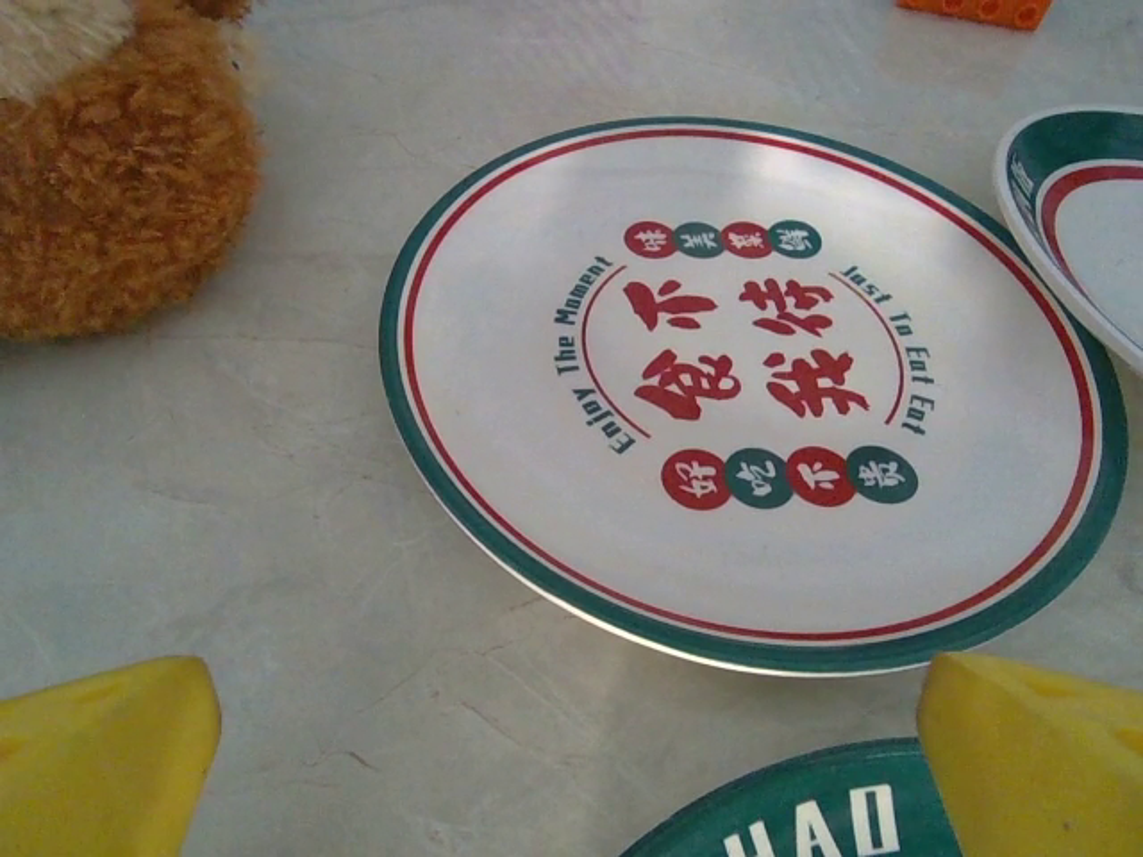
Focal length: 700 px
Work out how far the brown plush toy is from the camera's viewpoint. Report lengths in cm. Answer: 15.2cm
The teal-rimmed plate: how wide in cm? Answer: 17.2cm
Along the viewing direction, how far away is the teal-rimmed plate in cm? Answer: 18.3cm
